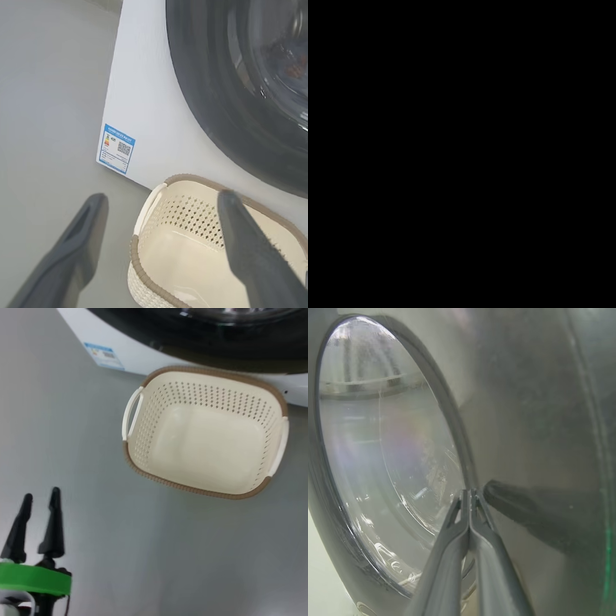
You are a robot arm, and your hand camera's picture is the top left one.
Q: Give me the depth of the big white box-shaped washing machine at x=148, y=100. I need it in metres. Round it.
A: 0.43 m
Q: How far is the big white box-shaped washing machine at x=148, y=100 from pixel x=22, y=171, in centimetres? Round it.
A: 26 cm
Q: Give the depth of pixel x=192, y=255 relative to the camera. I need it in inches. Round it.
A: 19 in
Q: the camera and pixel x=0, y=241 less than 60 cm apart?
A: yep
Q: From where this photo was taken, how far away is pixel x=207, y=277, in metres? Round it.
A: 0.47 m
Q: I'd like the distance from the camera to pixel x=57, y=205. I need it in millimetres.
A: 471 mm
